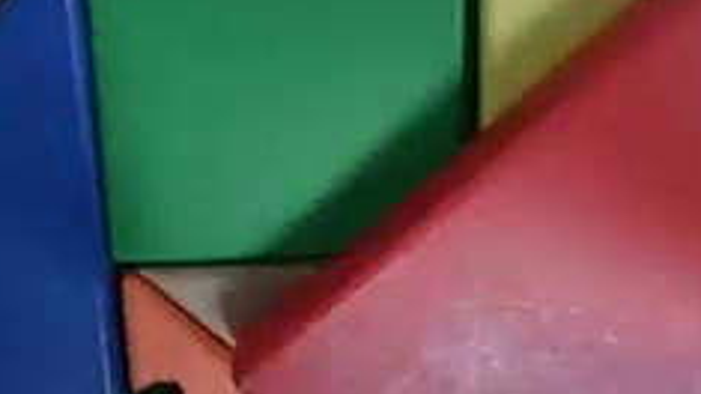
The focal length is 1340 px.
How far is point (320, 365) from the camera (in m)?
0.129
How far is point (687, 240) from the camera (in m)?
0.123
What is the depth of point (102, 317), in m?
0.139
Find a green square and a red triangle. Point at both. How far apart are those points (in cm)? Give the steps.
Green square: pixel (278, 40), depth: about 12.7 cm
Red triangle: pixel (511, 368), depth: about 12.8 cm
Offset in the image plane: about 3.8 cm
Depth offset = 12.8 - 12.7 = 0.1 cm
Straight-line distance = sqrt(offset in the image plane^2 + depth offset^2) = sqrt(3.8^2 + 0.1^2) = 3.8 cm
